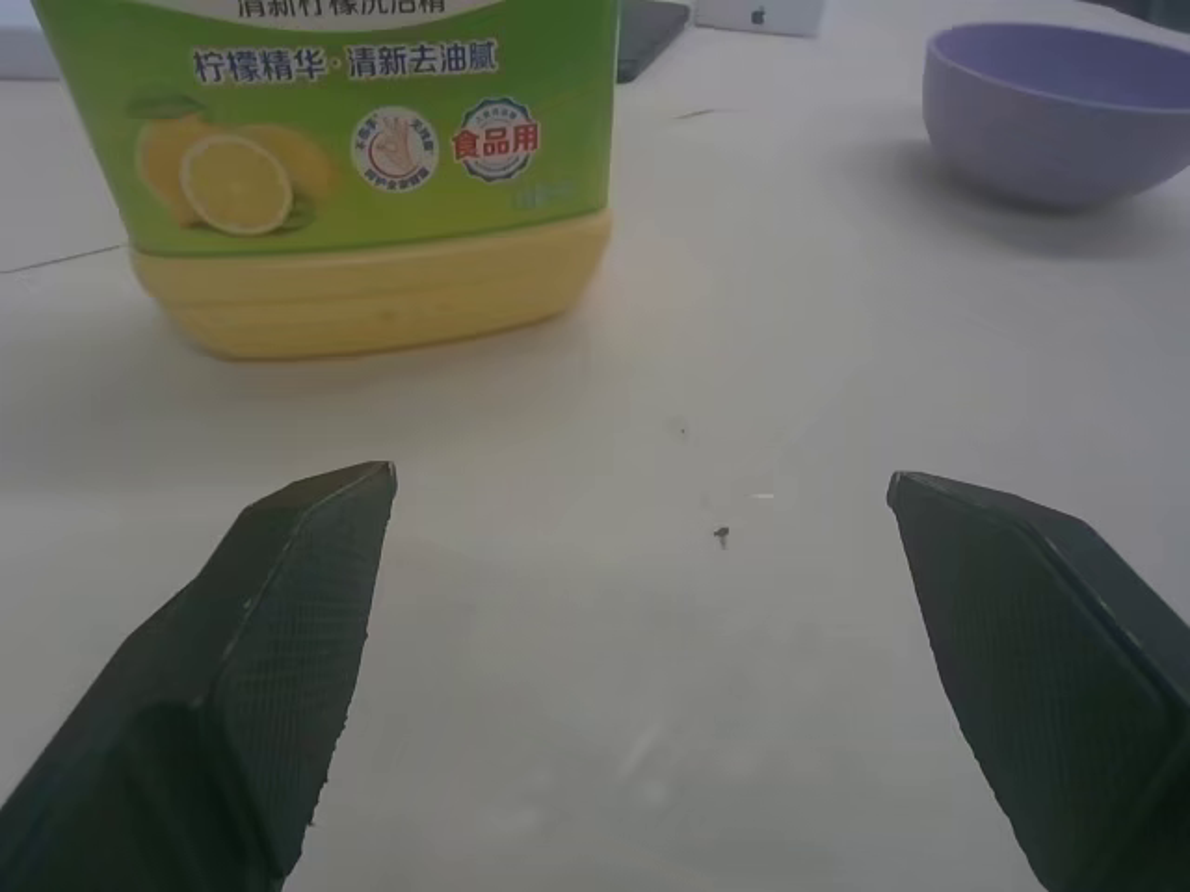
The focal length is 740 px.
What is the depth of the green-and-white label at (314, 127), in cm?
18.0
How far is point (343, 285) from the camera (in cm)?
20.3
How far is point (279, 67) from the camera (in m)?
0.168
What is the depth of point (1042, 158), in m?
0.293
